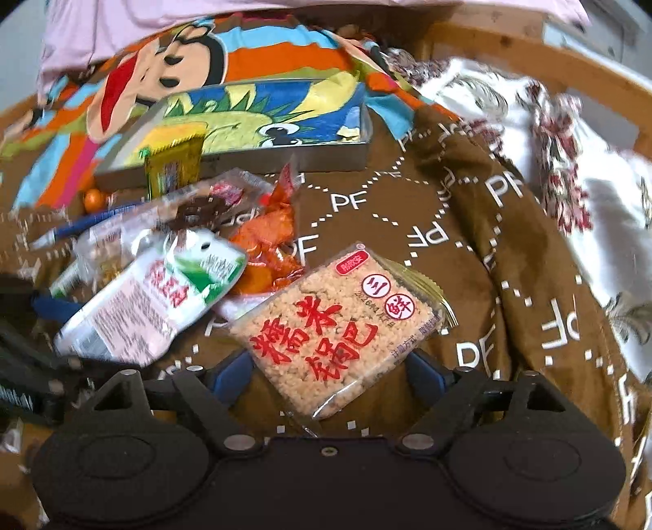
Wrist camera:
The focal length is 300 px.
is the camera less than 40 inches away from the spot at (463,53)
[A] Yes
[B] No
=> [A]
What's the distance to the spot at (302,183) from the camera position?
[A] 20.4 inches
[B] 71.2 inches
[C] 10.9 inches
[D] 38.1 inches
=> [C]
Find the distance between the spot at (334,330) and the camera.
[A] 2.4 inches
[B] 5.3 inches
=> [B]
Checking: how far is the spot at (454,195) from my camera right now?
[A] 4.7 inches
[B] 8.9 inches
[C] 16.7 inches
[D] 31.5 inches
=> [B]
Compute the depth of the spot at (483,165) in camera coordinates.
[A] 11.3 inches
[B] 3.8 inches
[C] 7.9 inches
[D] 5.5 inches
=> [C]
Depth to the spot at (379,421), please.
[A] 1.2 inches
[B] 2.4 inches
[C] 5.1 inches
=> [C]
